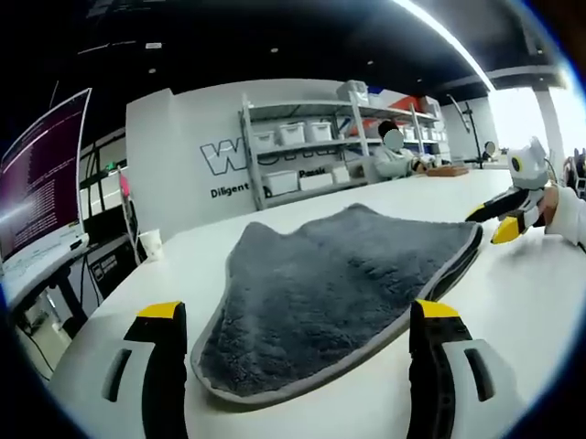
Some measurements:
### what depth is the surface at (x=153, y=258) at
1.4 ft

### what depth is the surface at (x=280, y=216) at
2.4 ft

### what depth is the surface at (x=231, y=288) at
0.7 ft

### what depth is the surface at (x=339, y=90) at
8.7 ft

